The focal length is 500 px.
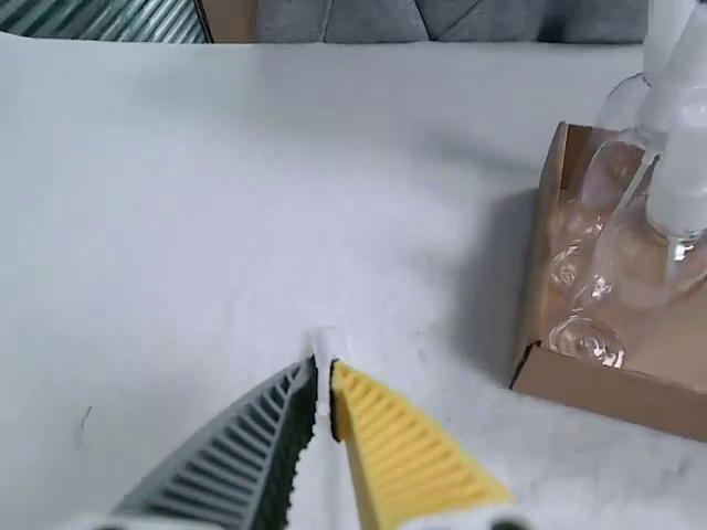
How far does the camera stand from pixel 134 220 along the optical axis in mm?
309

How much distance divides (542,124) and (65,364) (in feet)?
1.058

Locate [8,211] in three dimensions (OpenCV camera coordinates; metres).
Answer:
(-0.223, -0.036, 0.321)

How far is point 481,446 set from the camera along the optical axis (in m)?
0.226

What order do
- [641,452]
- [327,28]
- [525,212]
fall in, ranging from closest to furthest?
[641,452]
[525,212]
[327,28]

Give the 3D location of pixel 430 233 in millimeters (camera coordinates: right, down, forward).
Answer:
(44, -20, 291)

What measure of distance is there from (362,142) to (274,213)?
8.0cm

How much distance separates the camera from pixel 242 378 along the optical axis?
249mm

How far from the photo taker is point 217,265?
0.289 m

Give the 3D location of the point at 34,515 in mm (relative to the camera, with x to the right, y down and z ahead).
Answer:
(-141, 109, 218)

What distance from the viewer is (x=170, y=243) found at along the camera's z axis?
0.297m

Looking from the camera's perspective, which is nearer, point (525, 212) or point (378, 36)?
point (525, 212)

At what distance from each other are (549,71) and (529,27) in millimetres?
62

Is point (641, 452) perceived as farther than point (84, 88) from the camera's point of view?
No

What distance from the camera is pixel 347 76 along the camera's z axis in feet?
1.236

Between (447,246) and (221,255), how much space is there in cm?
13.2

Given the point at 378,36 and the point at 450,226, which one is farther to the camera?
the point at 378,36

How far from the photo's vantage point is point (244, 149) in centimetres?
33.9

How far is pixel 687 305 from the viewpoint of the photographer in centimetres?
25.7

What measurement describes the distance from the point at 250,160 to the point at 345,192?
2.80 inches

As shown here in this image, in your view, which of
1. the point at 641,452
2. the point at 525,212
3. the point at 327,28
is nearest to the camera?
the point at 641,452

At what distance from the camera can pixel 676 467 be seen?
210 millimetres

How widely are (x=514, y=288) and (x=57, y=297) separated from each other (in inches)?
9.91
